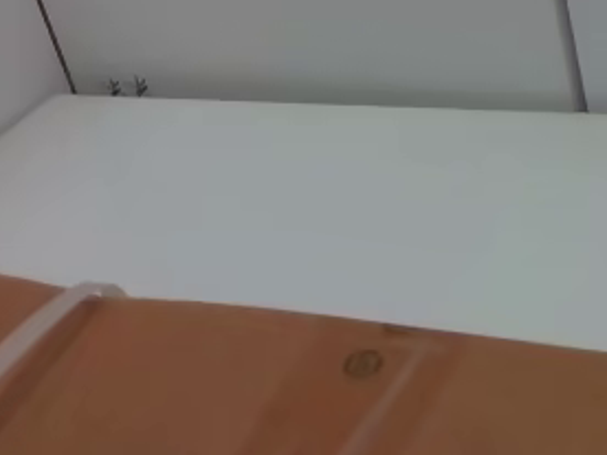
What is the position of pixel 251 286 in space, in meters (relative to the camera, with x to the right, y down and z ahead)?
(-0.026, 0.029, 0.663)

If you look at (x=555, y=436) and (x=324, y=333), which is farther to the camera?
(x=324, y=333)

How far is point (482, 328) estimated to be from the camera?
58.1 cm

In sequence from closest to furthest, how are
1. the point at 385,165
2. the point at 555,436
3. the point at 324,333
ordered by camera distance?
the point at 555,436, the point at 324,333, the point at 385,165

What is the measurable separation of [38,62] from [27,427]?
408mm

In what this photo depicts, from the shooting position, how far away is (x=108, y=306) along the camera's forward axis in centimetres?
66.6

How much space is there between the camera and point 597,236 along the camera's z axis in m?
0.618

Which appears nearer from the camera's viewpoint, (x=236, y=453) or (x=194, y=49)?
(x=236, y=453)

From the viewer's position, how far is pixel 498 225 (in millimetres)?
648

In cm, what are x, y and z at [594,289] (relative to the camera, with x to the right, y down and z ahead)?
(12.7, 2.7, 58.4)

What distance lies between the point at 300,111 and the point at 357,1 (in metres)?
0.084

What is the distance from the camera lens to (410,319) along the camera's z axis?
602 millimetres

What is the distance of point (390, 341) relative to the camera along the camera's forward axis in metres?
0.578

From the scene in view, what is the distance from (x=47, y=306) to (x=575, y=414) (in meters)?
0.298

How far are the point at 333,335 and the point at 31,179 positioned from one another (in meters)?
0.317

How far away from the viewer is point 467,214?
666 mm

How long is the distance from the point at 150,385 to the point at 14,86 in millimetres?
393

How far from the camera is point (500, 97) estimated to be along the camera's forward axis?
0.756m

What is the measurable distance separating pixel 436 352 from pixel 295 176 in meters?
0.209

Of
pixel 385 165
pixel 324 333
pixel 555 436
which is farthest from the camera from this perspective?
pixel 385 165

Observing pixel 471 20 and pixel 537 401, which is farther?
pixel 471 20

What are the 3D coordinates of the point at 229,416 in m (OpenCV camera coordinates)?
(-0.030, 0.077, 0.555)

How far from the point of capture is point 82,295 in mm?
684
